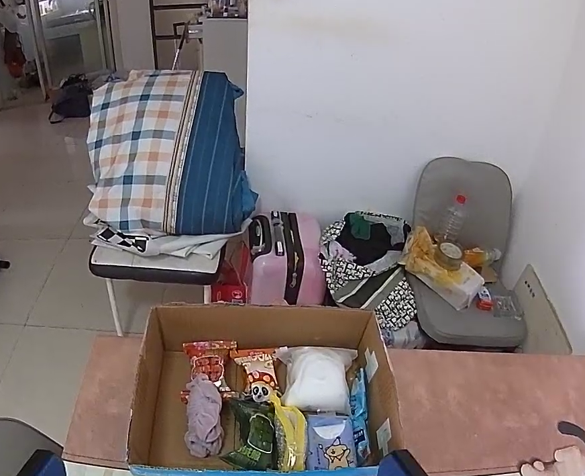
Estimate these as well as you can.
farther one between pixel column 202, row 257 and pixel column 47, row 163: pixel column 47, row 163
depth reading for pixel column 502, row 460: 0.56 m
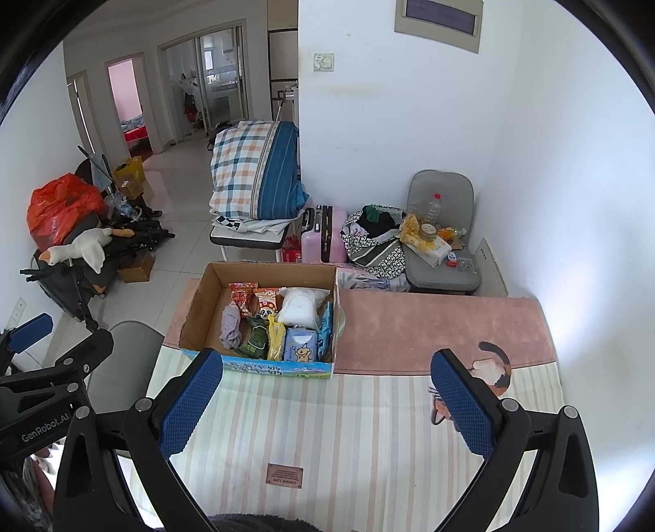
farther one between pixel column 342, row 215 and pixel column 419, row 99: pixel column 342, row 215
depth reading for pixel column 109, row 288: 1.57 m
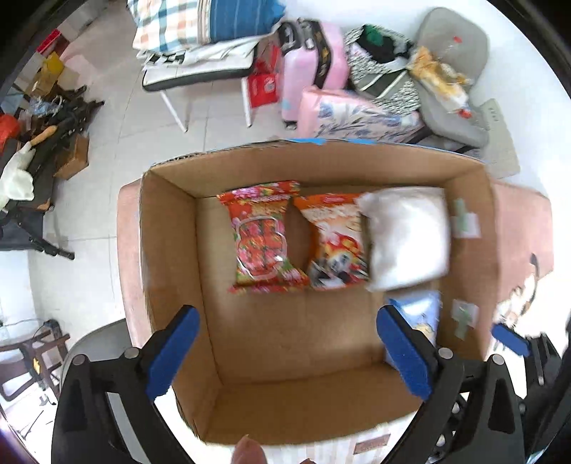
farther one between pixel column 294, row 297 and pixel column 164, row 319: pixel column 294, row 297
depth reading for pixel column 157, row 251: 0.15 m
